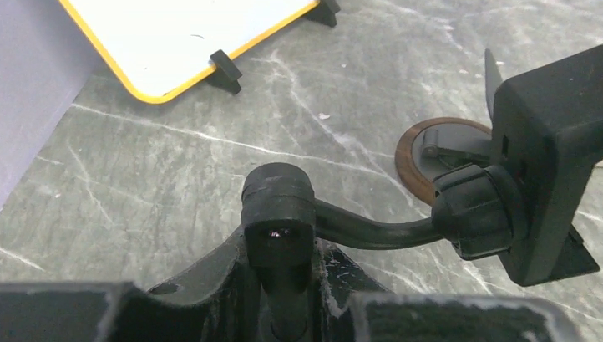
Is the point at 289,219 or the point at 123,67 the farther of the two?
the point at 123,67

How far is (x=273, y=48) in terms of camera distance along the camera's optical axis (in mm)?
397

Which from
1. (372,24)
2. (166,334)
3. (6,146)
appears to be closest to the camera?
(166,334)

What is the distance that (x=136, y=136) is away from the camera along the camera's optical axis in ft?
1.066

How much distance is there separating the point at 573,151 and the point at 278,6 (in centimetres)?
34.0

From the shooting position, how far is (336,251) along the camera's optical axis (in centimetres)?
10.7

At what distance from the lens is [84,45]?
0.384m

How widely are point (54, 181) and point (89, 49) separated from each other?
168 millimetres

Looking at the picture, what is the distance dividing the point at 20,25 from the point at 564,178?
409 millimetres

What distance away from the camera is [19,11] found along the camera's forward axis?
0.317m

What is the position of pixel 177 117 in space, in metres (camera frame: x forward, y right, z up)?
(0.337, -0.116, 0.050)

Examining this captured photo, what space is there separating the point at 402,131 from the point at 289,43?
0.172 metres

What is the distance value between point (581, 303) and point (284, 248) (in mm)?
220

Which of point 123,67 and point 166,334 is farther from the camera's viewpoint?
point 123,67

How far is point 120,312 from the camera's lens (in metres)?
0.033

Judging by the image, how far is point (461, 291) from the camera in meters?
0.222

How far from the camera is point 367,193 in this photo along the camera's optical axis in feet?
0.893

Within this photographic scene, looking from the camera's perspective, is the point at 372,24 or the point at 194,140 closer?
the point at 194,140

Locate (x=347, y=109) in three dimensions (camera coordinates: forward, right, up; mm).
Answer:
(330, 42, 55)

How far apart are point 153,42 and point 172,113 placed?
64 mm

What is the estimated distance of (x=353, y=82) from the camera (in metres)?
0.353

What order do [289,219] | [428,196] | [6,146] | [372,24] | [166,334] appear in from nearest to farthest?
[166,334] < [289,219] < [428,196] < [6,146] < [372,24]

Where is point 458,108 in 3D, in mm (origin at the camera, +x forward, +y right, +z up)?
(322, 140, 56)
